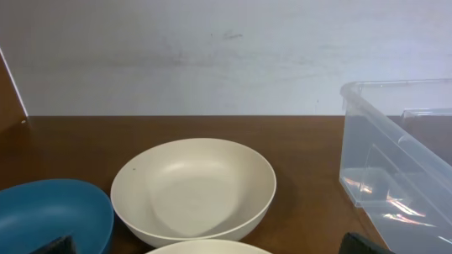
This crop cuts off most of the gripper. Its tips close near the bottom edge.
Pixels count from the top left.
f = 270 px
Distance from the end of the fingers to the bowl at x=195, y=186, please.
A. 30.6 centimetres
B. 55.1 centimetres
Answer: A.
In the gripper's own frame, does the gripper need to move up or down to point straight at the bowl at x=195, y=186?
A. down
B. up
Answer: A.
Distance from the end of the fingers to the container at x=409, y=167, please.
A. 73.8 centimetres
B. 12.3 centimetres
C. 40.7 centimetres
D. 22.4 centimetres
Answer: D.
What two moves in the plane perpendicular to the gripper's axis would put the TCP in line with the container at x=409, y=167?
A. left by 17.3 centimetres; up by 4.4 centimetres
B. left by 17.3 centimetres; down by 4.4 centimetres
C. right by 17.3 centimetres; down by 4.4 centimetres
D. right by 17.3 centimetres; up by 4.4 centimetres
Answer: C.
